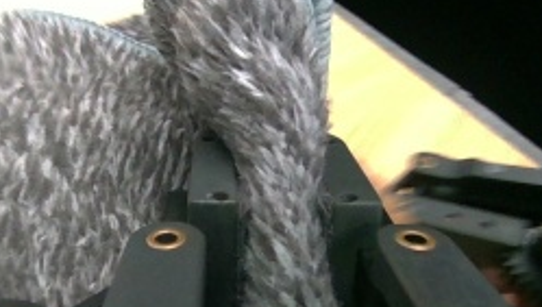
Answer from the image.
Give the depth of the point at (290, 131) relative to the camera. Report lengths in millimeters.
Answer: approximately 93 mm
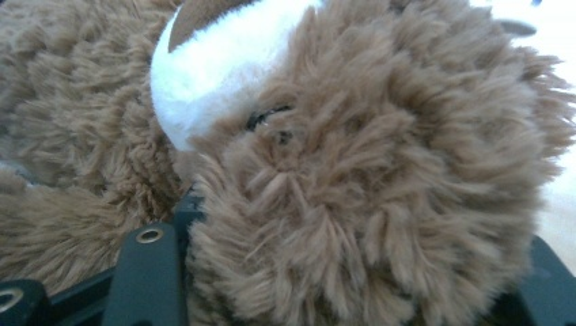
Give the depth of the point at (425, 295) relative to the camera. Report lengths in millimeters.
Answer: approximately 59 mm
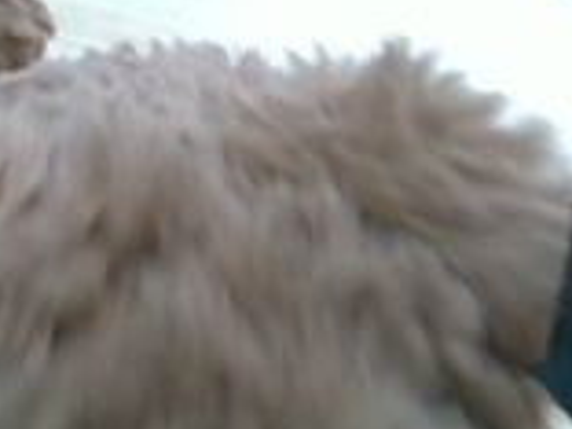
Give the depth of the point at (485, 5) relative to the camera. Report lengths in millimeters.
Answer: approximately 369 mm
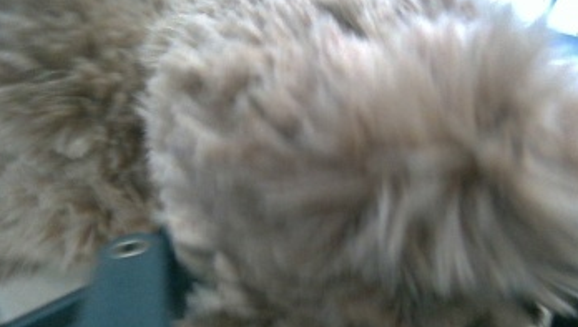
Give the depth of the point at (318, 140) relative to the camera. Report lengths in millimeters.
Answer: approximately 64 mm
